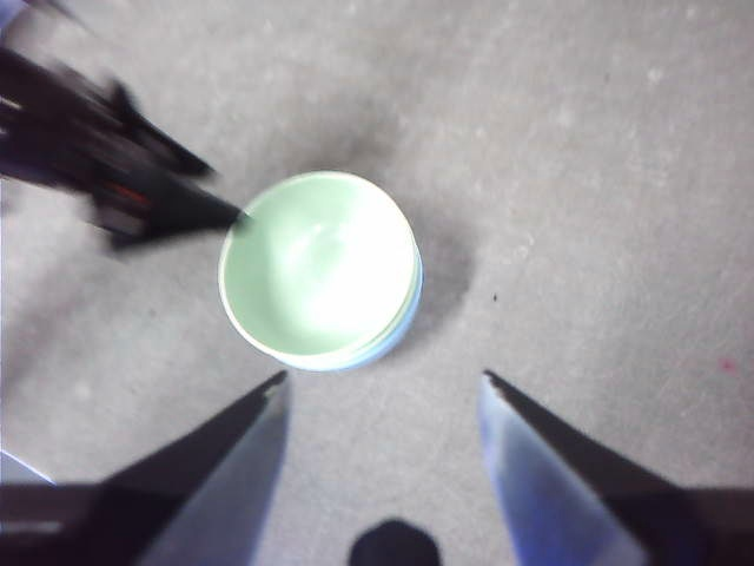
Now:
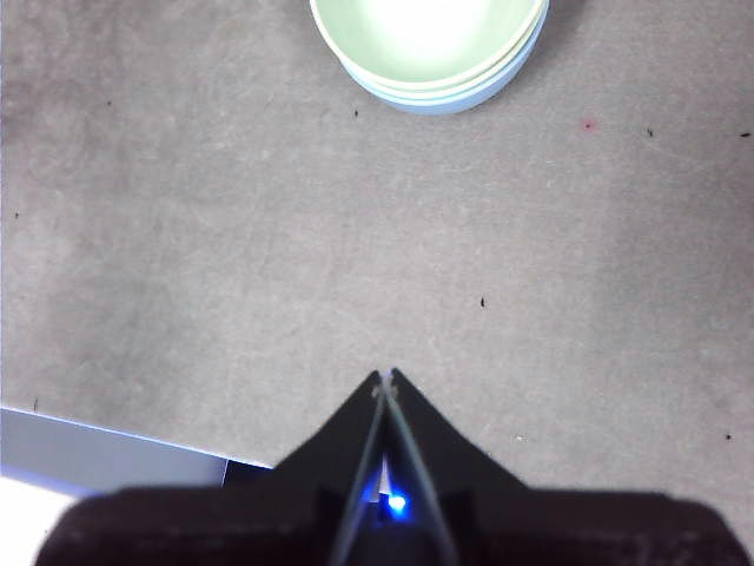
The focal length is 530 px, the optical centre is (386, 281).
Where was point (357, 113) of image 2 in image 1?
[496, 298]
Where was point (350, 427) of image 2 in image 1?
on the gripper
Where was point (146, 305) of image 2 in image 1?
hidden
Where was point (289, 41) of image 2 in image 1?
[443, 221]
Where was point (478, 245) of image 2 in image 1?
hidden
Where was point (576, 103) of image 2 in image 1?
[718, 341]
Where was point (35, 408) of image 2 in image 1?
hidden
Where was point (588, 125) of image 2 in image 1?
[729, 366]
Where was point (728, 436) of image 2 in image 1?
out of view
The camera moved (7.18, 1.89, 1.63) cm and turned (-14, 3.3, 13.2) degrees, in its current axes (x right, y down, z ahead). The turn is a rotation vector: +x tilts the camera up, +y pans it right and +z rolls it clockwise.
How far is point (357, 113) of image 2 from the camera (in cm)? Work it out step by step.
In image 1: (496, 298)
Lens distortion: small
With the camera's turn undone = (496, 298) rotated by (14, -3.3, -13.2) degrees = (453, 146)
Parallax in x = 453 - 357 = 96 px
Pixels from centre = 453 - 386 = 67 px
Depth = (focal length * move right - pixels from centre * move ahead) / parallax = (530 * 7.18 - 67 * 1.63) / 96 = (3805.4 - 109.21) / 96 = 3696.19 / 96 = 38.5 cm
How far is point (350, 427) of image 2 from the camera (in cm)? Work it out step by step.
In image 1: it moves with the camera, so can't triangulate
Estimated depth ≈ 9.8 cm
